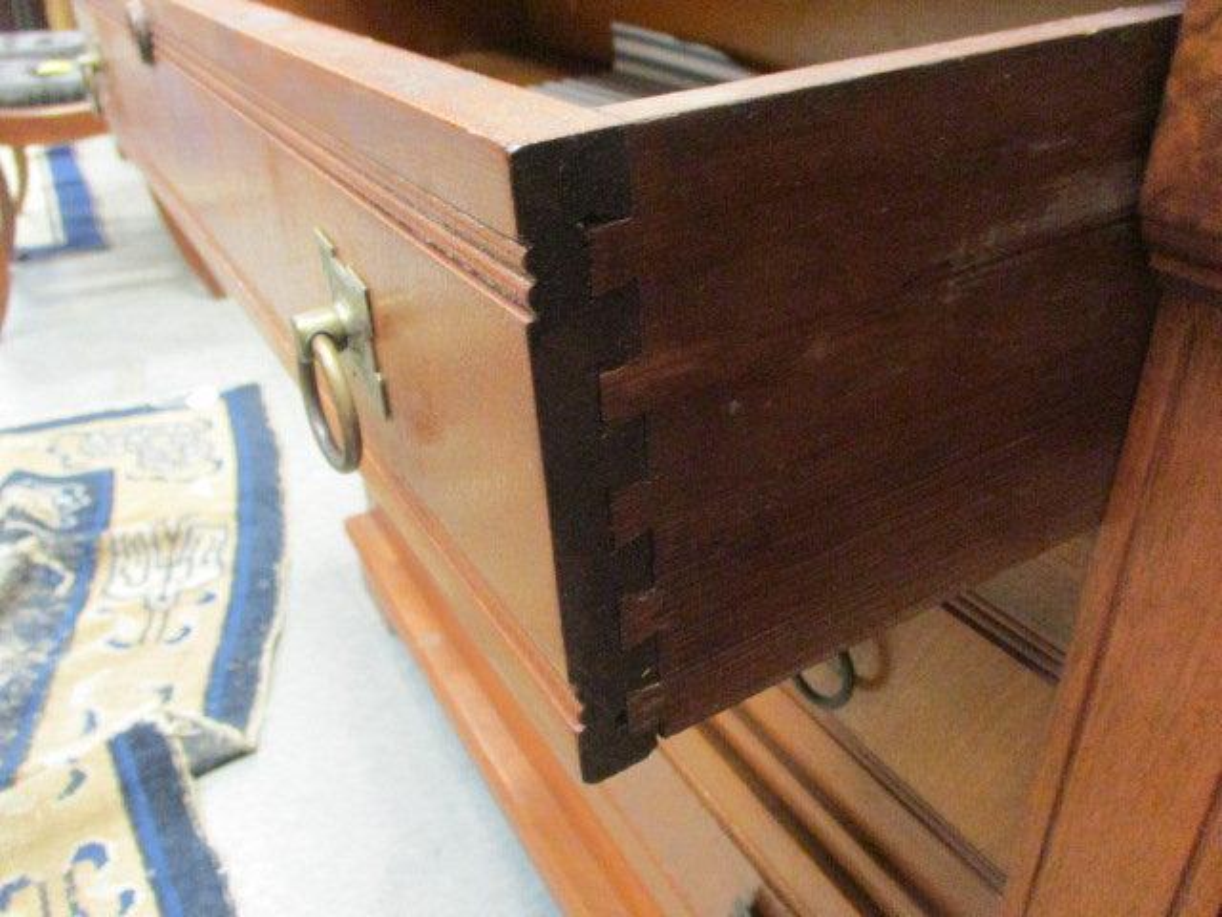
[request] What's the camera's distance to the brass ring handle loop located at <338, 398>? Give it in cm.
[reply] It's 50.2 cm away.
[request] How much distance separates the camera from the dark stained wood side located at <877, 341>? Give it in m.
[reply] Roughly 0.431 m.
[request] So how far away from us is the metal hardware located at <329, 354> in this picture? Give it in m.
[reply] I'd estimate 0.502 m.
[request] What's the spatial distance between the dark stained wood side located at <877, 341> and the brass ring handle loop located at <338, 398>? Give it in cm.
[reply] approx 17.0 cm
